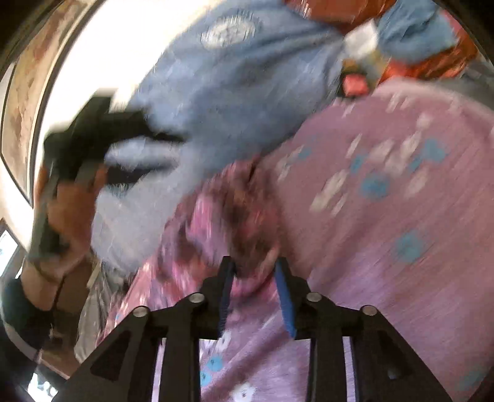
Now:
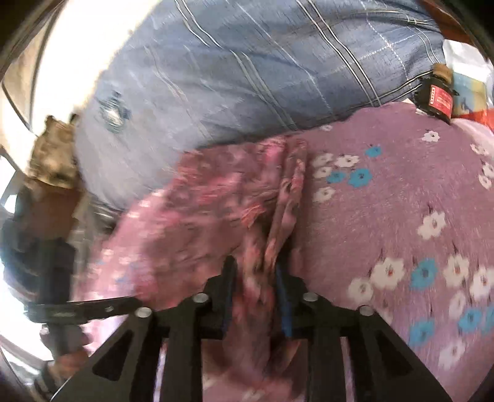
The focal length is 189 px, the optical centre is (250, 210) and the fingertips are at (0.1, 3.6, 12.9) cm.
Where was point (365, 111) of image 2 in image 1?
[307, 120]
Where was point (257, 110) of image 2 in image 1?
[231, 149]
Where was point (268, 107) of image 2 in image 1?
[238, 144]
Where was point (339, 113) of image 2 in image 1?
[290, 131]
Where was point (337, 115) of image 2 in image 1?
[289, 133]
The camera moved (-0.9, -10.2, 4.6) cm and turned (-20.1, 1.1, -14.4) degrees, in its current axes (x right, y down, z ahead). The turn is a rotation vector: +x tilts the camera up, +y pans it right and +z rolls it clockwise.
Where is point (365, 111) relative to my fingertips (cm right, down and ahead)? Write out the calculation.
In image 1: (307, 120)
Lens distortion: too large to triangulate
Depth by eye ≈ 21.6 cm
Right of the camera ≈ 17.3 cm
Down from the camera ≈ -14.8 cm
From the fingertips = (right, down, depth) - fingertips = (17.3, -14.8, 21.6) - (0.1, 3.6, 12.9) = (17.2, -18.4, 8.7) cm
Between the fingers? no
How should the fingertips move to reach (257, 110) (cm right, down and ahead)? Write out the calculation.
In image 1: (231, 149)
Lens distortion: too large to triangulate
Depth by eye ≈ 28.9 cm
Right of the camera ≈ 1.2 cm
Down from the camera ≈ -17.0 cm
From the fingertips = (right, down, depth) - fingertips = (1.2, -17.0, 28.9) - (0.1, 3.6, 12.9) = (1.1, -20.6, 16.0) cm
Between the fingers? no
